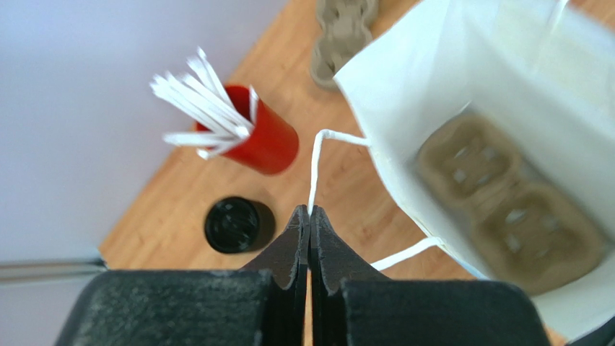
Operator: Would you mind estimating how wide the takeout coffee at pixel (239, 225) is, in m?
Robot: 0.114 m
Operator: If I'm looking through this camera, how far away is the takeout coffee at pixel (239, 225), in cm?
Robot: 48.4 cm
